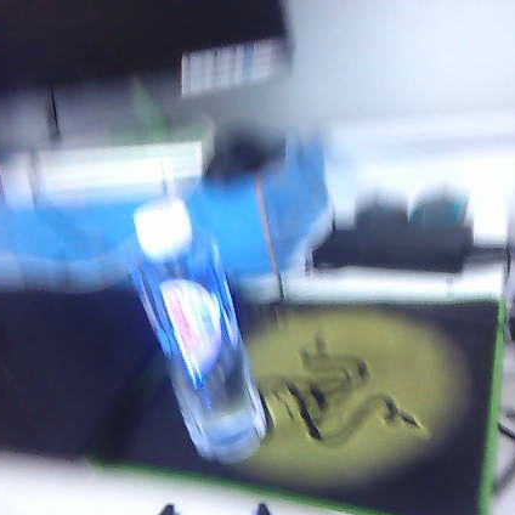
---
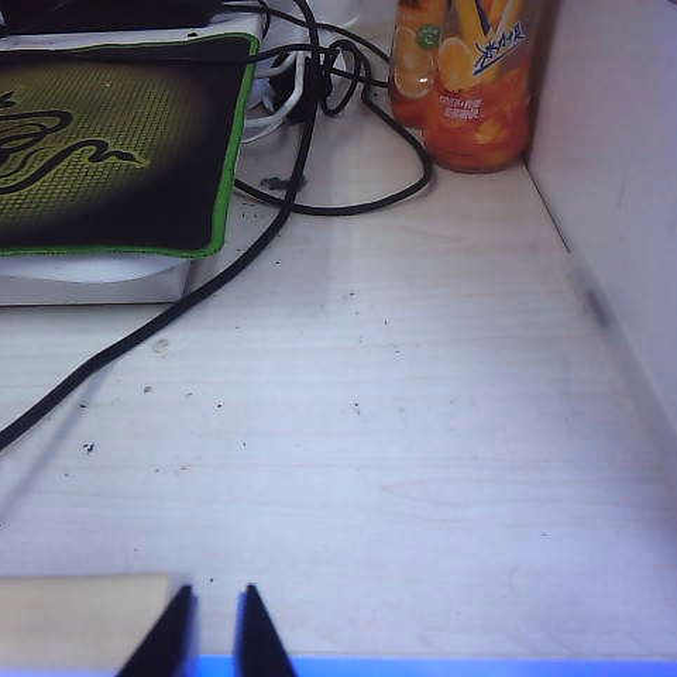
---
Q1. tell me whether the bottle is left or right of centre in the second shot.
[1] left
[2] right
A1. [2] right

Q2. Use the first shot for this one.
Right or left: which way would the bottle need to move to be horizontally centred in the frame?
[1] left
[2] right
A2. [2] right

